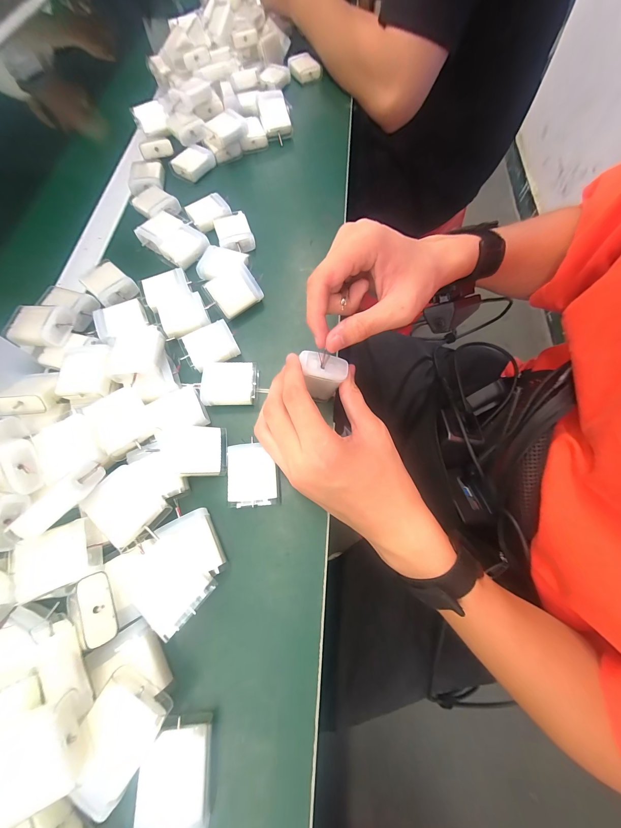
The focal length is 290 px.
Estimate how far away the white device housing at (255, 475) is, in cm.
24.6
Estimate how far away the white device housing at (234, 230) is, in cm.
35.3
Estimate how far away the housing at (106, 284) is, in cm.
32.7
